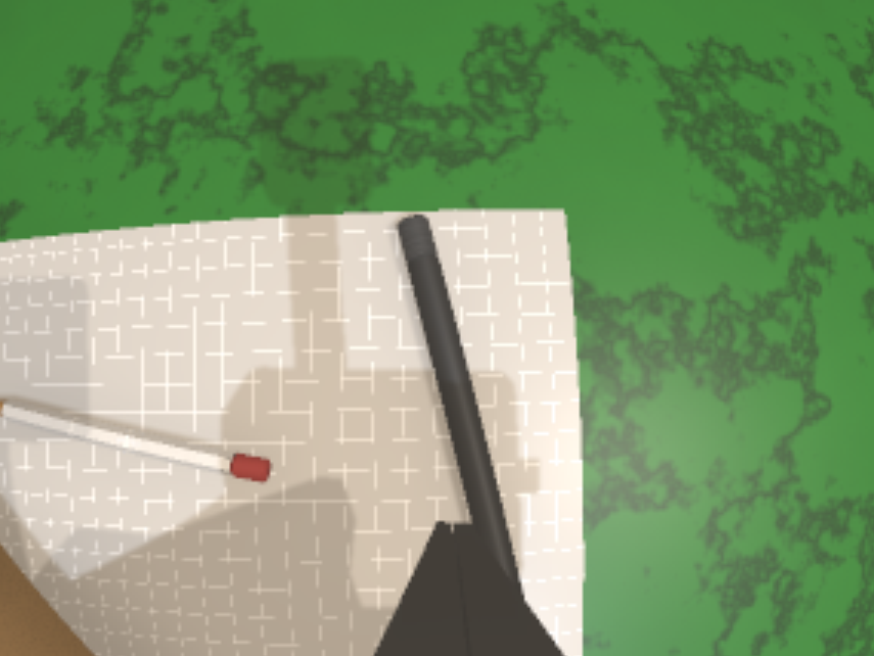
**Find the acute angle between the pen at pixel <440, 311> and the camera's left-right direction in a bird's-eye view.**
76 degrees

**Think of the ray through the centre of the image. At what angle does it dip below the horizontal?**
81 degrees

